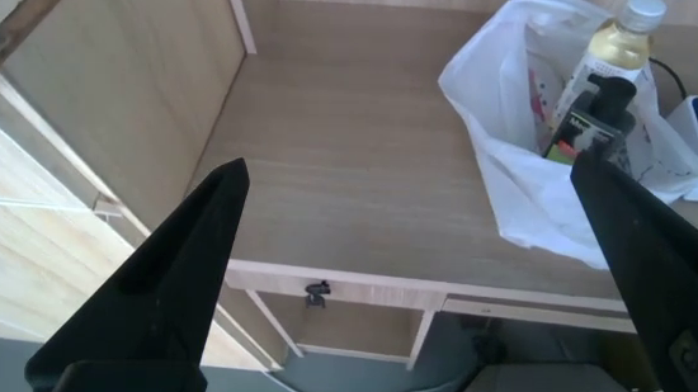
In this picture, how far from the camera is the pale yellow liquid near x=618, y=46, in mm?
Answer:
417 millimeters
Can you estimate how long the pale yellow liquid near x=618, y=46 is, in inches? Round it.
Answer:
2 inches
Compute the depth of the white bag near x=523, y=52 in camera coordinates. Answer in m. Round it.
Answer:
0.54 meters
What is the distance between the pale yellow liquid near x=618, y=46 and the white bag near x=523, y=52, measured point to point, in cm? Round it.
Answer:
13 centimeters
